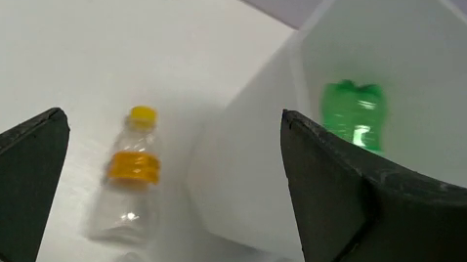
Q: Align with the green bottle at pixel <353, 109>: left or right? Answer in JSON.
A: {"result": "right"}
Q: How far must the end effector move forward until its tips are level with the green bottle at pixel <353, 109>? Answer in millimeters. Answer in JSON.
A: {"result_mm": 126}
